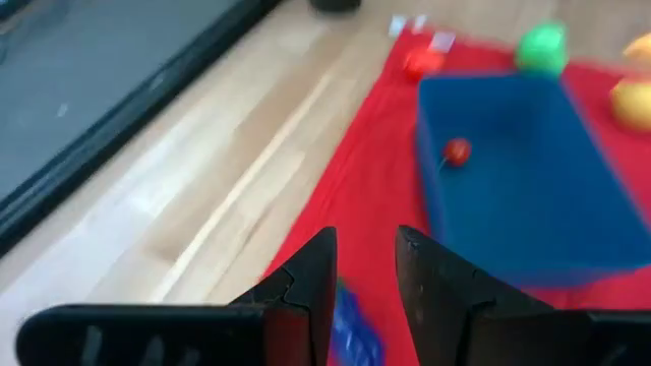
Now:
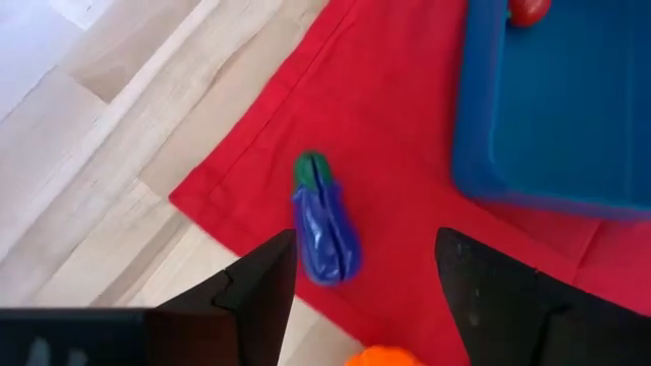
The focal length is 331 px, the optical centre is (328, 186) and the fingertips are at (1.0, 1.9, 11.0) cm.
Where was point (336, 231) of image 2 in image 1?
[360, 332]
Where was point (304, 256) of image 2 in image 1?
[341, 357]
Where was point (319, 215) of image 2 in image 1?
[346, 319]
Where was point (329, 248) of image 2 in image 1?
[358, 346]
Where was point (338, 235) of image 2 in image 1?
[363, 333]
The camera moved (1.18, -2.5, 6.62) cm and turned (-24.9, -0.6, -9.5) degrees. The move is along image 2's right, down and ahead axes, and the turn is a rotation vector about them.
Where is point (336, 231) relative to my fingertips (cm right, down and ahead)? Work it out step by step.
Same point in image 1: (360, 332)
Lens distortion: small
Corrected for the turn = (360, 332) rotated by (24.9, 0.6, 9.5) degrees = (350, 183)
Parallax in y = 183 − 231 = -48 px
Pixels from centre = 183 − 186 = -3 px
Depth = (focal length × move down − pixels from centre × move ahead) ÷ parallax = (331 × (-2.5) − (-3) × 6.62) ÷ (-48) = (-827.5 − (-19.86)) ÷ (-48) = -807.64 ÷ (-48) = 16.8 cm
Right of the camera = (x − centre x) × depth ÷ focal length = (336 − 328) × 16.8 ÷ 331 = 0.4 cm
Down from the camera = (y − centre y) × depth ÷ focal length = (231 − 186) × 16.8 ÷ 331 = 2.3 cm
Offset = (right, down, depth) − fingertips = (0.4, 2.3, 16.8) − (1.0, 1.9, 11.0) = (-0.6, 0.4, 5.8) cm
Is that point where the fingertips would close? no
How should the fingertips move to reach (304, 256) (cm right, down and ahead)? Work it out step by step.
Same point in image 1: (341, 357)
Lens distortion: small
Corrected for the turn = (341, 357) rotated by (24.9, 0.6, 9.5) degrees = (329, 201)
Parallax in y = 201 − 256 = -55 px
Pixels from centre = 201 − 186 = 15 px
Depth = (focal length × move down − pixels from centre × move ahead) ÷ parallax = (331 × (-2.5) − 15 × 6.62) ÷ (-55) = (-827.5 − 99.3) ÷ (-55) = -926.8 ÷ (-55) = 16.9 cm
Right of the camera = (x − centre x) × depth ÷ focal length = (304 − 328) × 16.9 ÷ 331 = -1.2 cm
Down from the camera = (y − centre y) × depth ÷ focal length = (256 − 186) × 16.9 ÷ 331 = 3.6 cm
Offset = (right, down, depth) − fingertips = (-1.2, 3.6, 16.9) − (1.0, 1.9, 11.0) = (-2.2, 1.7, 5.9) cm
Is that point where the fingertips would close? no
